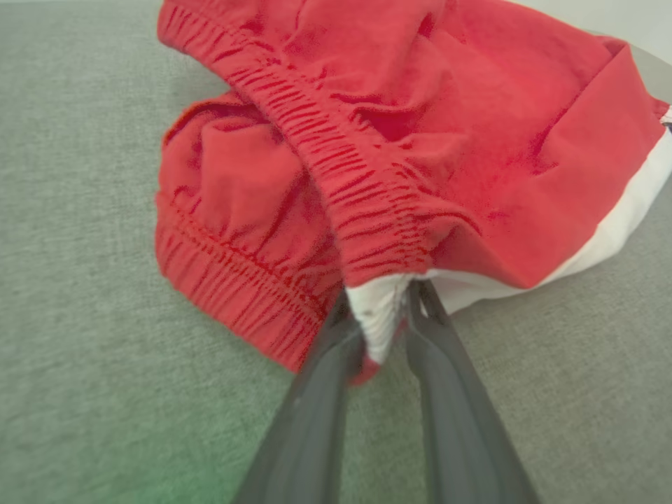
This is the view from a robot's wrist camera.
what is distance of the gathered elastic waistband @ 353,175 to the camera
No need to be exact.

Approx. 0.10 m

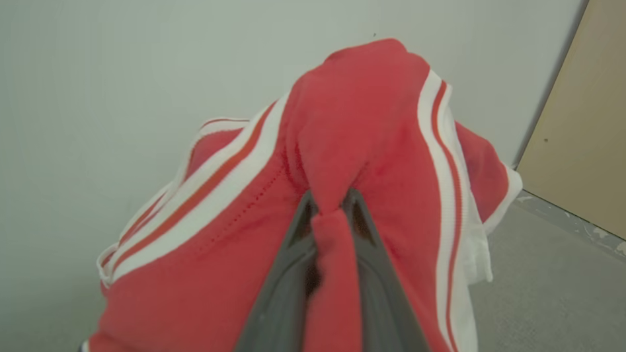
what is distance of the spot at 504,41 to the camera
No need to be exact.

Approx. 0.81 m

